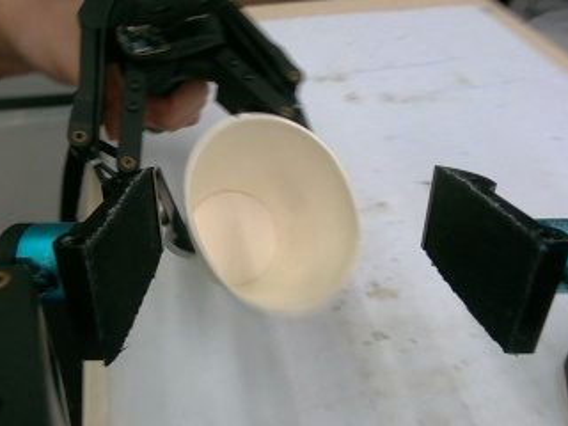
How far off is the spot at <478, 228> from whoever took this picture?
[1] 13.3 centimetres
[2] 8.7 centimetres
2
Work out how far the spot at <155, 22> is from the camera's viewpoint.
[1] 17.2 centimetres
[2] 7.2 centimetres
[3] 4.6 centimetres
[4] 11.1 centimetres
1
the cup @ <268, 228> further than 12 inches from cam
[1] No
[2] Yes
1
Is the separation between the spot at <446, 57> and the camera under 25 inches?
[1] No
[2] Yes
2
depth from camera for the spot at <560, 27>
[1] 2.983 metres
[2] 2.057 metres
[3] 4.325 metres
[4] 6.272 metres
2
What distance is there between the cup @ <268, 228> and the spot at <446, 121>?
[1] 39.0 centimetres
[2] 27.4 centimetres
2
